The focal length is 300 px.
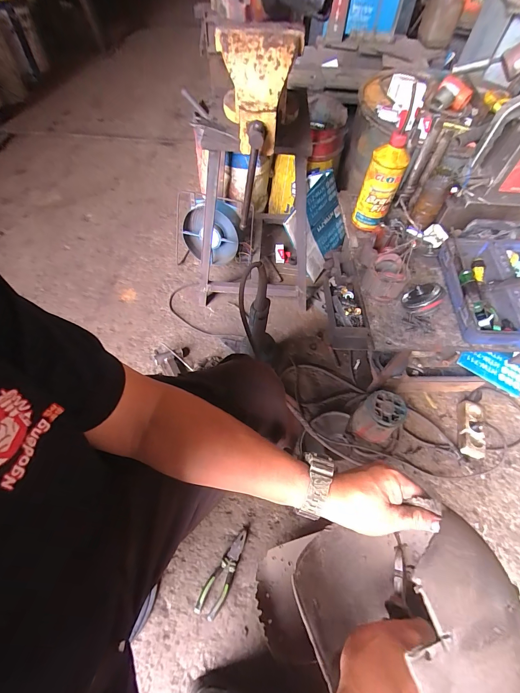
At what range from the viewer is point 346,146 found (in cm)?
102.1

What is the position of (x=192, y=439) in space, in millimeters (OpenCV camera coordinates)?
(-75, 105, 341)

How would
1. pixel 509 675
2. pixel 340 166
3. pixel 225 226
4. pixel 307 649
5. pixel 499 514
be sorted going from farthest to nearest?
pixel 340 166 > pixel 225 226 > pixel 499 514 > pixel 307 649 > pixel 509 675

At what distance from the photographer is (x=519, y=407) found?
915mm

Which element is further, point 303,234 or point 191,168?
point 191,168

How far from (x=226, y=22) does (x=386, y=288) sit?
1.786 ft

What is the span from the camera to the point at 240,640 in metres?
0.617

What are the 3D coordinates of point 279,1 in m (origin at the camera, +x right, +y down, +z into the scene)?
(0.031, -0.532, 0.481)

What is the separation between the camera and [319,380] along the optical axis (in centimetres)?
94.1

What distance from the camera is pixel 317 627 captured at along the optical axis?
1.066 ft

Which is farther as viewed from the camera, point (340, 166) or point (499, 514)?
point (340, 166)

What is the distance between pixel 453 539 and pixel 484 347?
0.543m

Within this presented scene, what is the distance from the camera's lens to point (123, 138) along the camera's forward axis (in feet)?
5.276

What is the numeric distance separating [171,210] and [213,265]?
377mm

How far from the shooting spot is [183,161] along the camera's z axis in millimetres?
1495

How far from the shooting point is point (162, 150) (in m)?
1.528

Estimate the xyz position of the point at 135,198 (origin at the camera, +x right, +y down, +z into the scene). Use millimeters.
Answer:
(-549, -654, 1379)

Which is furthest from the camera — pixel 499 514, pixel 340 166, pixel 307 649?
pixel 340 166

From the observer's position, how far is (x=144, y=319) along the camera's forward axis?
1.037 meters

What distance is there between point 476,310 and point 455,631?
0.573m

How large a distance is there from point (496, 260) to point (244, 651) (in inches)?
39.88

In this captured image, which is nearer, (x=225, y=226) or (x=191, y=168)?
(x=225, y=226)

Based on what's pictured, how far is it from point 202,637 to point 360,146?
1442 millimetres
